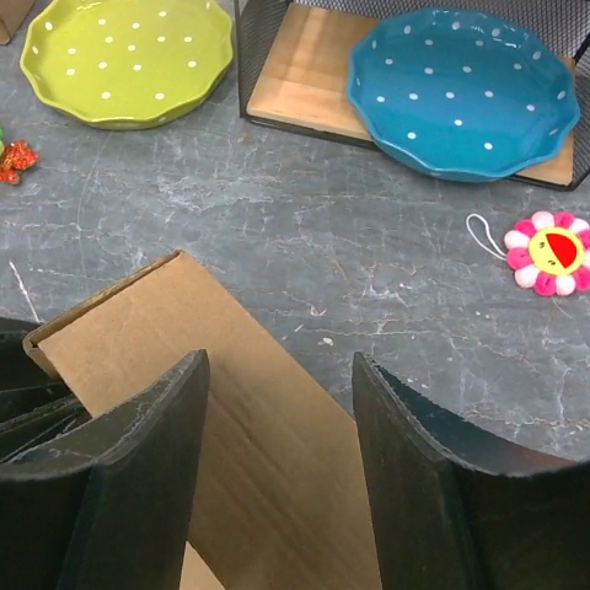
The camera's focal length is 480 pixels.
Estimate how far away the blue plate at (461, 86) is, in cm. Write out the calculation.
Physical size ≈ 19.3 cm
Opposite edges: (346, 90), (576, 100)
Apparent size = √((576 - 346)² + (100 - 90)²) = 230 px
Depth = focal length × physical size / apparent size = 480 × 19.3 / 230 = 40.3 cm
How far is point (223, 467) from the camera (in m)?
0.138
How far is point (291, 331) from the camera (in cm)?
35.3
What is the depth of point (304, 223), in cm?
39.2
